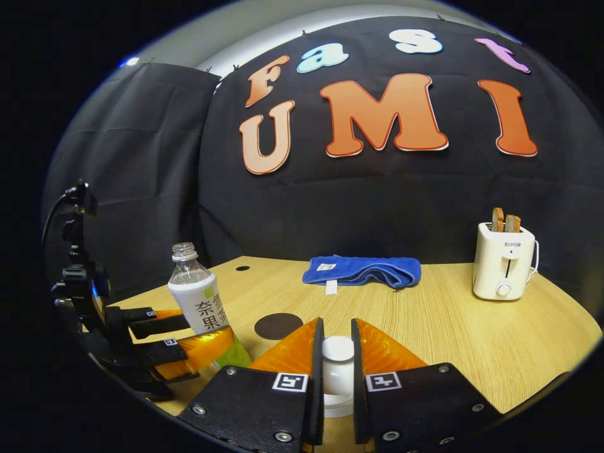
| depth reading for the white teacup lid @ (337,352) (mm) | 99 |
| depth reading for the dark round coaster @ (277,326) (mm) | 318 |
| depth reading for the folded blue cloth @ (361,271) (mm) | 453 |
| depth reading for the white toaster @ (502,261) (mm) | 202 |
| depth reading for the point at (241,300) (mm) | 440 |
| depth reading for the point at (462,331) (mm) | 186 |
